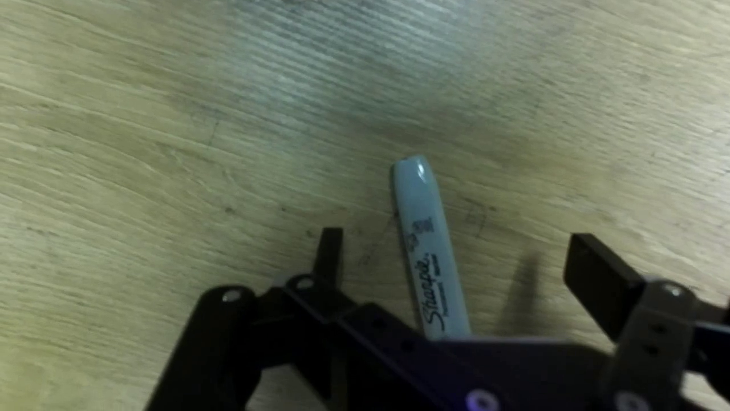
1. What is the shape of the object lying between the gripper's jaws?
Long and thin, like a stick
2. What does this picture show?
A Sharpie marker lies on a wood-grain surface between the black jaws of a gripper.
3. How far back from the lens is the marker near (x=431, y=251) in millimeters? Reply in plain English.
About 172mm from the camera.
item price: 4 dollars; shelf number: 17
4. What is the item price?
The item price is 4 dollars.
